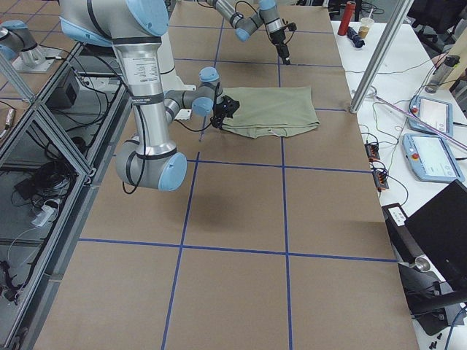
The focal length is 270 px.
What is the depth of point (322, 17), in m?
2.050
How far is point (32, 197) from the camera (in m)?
1.936
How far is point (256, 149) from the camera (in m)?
1.293
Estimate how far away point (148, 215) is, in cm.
109.4
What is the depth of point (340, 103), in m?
1.484
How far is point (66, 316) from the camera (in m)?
0.886
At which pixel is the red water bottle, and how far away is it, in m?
(349, 12), 1.943 m
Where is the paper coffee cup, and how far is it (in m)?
(365, 22), 2.006 m
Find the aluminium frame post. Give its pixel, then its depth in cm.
(401, 12), 101.6 cm
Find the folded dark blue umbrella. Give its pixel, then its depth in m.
(357, 41), 1.967 m
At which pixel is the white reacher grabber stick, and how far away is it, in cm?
(371, 95), 167.5 cm
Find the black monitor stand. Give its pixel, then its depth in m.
(433, 303), 0.897 m
